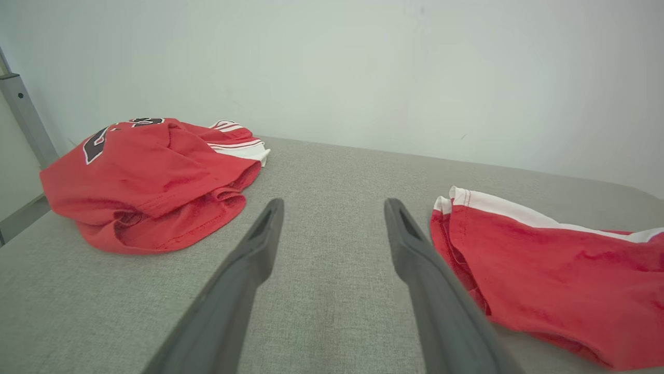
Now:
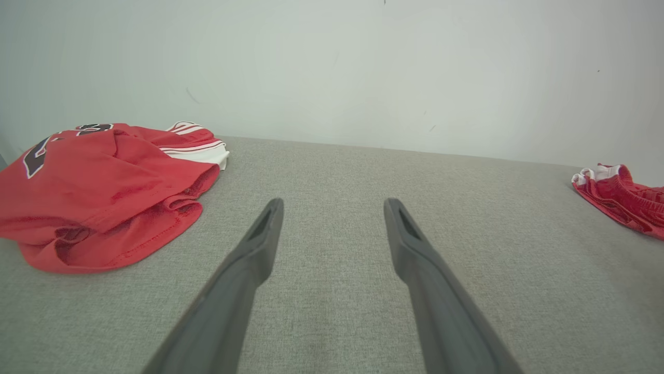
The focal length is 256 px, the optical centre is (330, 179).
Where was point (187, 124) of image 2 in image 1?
[228, 123]
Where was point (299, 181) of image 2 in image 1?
[334, 181]
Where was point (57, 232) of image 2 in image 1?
[115, 215]
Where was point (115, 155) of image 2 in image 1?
[168, 146]
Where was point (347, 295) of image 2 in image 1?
[386, 294]
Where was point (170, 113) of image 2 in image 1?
[209, 112]
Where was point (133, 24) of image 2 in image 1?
[181, 28]
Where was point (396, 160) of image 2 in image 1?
[429, 166]
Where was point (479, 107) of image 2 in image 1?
[514, 117]
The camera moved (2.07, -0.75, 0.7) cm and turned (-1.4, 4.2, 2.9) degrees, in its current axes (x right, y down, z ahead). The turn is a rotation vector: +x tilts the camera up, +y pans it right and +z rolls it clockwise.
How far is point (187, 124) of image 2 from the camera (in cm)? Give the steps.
Same point in image 1: (228, 123)
Lens distortion: small
Without the rotation = (228, 123) rotated by (1.4, -4.2, -2.9) degrees = (202, 120)
Shift in x = 202 - 187 = 15 px
Pixels from centre = 202 - 330 = -128 px
Depth = (focal length × move right - pixels from centre × move ahead) / shift = (256 × 2.07 - (-128) × 0.7) / 15 = (529.92 - (-89.6)) / 15 = 619.52 / 15 = 41.3 cm
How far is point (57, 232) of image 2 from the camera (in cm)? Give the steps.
Same point in image 1: (115, 215)
Lens distortion: too large to triangulate
Depth by eye ≈ 20.1 cm
